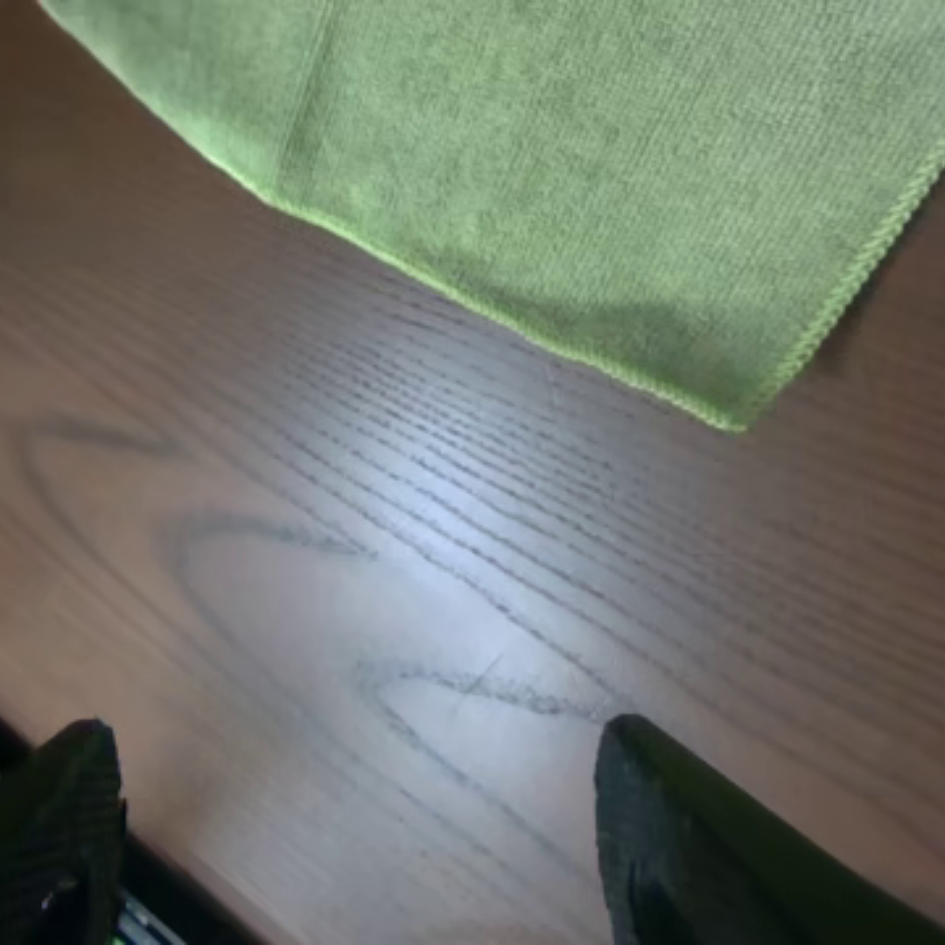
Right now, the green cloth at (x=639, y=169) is 181 millimeters from the gripper tips.
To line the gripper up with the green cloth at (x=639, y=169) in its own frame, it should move 73 millimeters right and 51 millimeters up.
